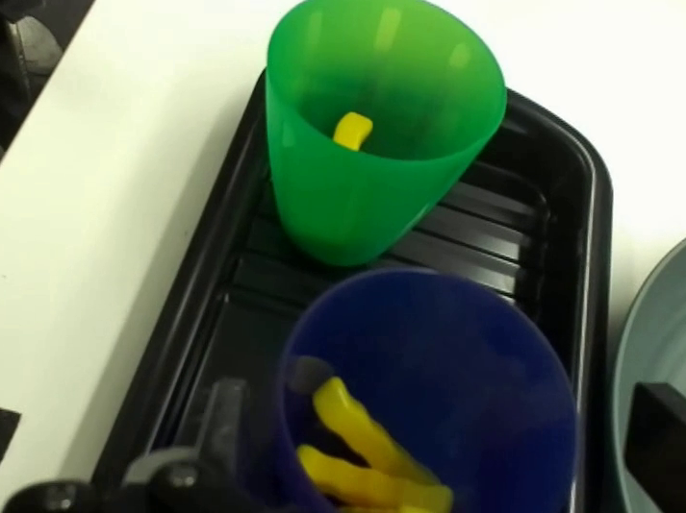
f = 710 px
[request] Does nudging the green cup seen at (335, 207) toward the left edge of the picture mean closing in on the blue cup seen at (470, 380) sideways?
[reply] No.
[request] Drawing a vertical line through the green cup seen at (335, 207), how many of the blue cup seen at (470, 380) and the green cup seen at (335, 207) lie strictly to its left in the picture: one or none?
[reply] None.
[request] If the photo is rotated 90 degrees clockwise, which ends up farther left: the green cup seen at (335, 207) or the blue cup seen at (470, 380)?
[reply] The blue cup.
